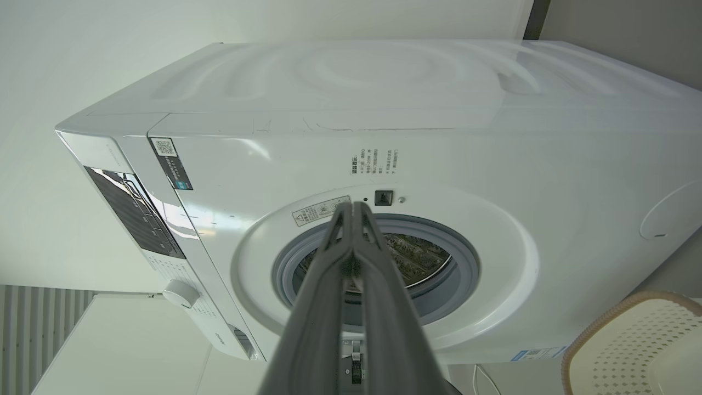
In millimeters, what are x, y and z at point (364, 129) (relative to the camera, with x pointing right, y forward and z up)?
(15, 266, 64)

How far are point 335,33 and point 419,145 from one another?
2.031 feet

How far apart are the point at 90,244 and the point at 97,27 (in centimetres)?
93.7

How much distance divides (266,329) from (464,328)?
407mm

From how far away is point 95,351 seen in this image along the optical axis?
1131mm

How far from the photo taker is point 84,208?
3.341ft

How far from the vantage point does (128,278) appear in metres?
1.305

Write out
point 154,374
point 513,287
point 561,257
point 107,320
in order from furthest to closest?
point 107,320 > point 154,374 > point 513,287 > point 561,257

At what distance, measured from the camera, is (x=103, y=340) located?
3.842ft

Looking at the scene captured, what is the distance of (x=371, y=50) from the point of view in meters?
0.559

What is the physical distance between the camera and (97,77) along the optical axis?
76.3 cm

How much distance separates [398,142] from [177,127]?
0.753 ft

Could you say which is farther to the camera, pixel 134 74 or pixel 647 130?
pixel 134 74

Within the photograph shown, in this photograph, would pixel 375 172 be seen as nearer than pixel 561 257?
Yes

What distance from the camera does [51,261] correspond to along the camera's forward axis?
1211mm

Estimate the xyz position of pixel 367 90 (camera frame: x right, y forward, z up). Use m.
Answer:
(0.023, 0.356, 0.137)

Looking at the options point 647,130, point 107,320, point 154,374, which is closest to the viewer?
point 647,130

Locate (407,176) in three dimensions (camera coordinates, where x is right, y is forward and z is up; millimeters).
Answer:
(63, 295, 19)

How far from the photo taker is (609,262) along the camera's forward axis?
15.51 inches

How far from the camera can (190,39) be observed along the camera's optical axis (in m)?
0.720

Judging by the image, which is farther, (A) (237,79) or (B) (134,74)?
(B) (134,74)

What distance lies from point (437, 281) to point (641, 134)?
16.11 inches

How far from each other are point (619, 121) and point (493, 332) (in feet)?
1.446
